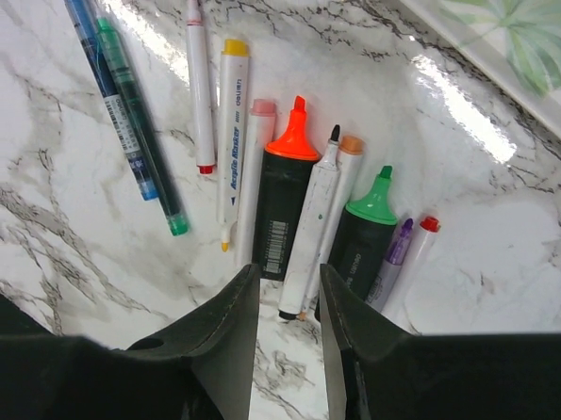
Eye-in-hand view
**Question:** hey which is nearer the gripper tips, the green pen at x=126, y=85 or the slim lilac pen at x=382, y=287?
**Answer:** the slim lilac pen

